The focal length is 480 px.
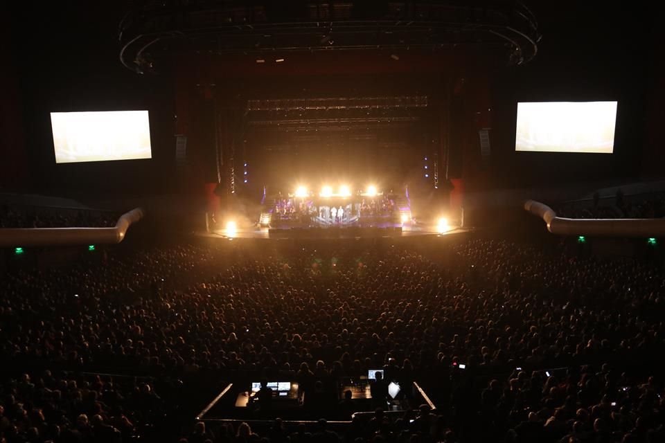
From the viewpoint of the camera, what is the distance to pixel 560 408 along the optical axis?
5.91 m

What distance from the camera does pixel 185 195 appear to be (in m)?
24.5

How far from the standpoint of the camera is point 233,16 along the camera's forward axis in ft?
46.0

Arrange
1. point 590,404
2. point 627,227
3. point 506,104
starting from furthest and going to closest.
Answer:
point 506,104, point 627,227, point 590,404

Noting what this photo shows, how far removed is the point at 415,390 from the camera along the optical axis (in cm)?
753

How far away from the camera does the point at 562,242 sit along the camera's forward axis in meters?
20.2

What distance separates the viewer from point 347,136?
30.4m

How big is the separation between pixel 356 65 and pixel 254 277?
10.4m

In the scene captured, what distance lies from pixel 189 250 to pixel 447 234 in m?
11.2

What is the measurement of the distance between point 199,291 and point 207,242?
31.6ft

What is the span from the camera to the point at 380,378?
7.36 meters

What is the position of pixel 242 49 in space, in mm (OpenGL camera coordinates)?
(-3008, 5729, -16125)

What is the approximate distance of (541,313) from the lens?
9875 mm

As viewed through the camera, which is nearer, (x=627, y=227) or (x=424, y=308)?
(x=424, y=308)

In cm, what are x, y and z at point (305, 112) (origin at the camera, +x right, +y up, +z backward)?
(-137, 560, -2489)

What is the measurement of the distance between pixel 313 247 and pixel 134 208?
9.49 metres

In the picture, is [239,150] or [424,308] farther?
[239,150]

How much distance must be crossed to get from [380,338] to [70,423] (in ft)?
16.4

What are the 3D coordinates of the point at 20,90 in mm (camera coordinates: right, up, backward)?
(-14391, 6053, -22344)

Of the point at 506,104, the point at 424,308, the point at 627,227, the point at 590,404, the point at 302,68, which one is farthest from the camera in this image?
the point at 506,104

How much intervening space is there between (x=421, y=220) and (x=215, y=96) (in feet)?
41.3

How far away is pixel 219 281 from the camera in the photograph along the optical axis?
1387 centimetres

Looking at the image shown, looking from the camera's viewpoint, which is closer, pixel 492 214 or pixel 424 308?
pixel 424 308
